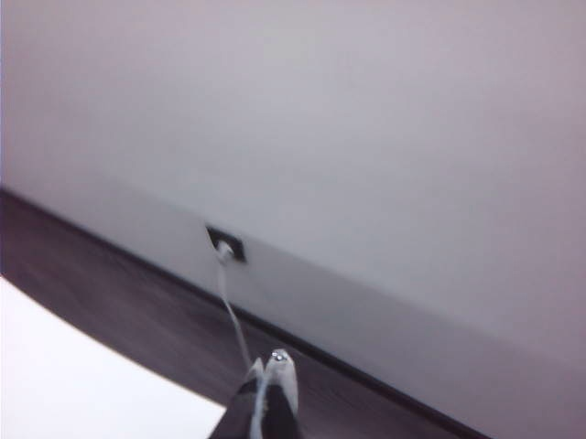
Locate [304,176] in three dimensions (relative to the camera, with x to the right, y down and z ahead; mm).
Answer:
(9, -63, 619)

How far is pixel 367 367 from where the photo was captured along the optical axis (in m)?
0.935

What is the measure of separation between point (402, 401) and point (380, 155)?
26.42 inches

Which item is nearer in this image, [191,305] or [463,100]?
[463,100]

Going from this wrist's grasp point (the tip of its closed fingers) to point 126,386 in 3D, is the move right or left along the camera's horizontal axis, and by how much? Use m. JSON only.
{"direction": "left", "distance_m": 0.155}

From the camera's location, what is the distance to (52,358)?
426 millimetres

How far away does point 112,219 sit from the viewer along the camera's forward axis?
1.181 meters

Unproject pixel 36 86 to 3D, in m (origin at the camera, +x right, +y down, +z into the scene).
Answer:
(-0.532, -0.268, 0.848)

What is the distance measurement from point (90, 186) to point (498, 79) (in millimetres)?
1002

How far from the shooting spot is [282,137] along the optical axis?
22.99 inches

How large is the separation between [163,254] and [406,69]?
0.898 metres

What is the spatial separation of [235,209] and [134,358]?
0.629 meters

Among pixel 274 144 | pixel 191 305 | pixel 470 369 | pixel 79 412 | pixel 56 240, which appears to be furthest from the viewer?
pixel 56 240

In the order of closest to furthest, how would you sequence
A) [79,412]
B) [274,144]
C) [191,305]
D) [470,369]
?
[79,412] → [274,144] → [470,369] → [191,305]

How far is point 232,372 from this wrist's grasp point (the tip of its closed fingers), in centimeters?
108.6

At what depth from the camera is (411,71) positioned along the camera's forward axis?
1.399ft

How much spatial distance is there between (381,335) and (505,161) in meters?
0.474

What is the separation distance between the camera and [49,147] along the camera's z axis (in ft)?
3.394

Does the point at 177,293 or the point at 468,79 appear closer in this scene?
the point at 468,79

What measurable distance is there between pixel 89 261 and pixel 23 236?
0.315 meters

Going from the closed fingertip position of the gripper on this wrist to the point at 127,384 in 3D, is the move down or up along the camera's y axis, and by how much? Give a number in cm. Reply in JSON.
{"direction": "down", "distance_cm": 12.3}

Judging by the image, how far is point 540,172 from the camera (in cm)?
43.1

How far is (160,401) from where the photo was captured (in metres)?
0.389

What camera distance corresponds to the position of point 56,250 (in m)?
1.453

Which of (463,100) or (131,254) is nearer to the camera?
(463,100)

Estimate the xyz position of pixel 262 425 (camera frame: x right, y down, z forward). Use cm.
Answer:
(-0.7, 4.2, 8.4)

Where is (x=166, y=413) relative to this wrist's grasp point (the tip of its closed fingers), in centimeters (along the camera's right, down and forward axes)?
(-11.1, 14.1, 28.5)
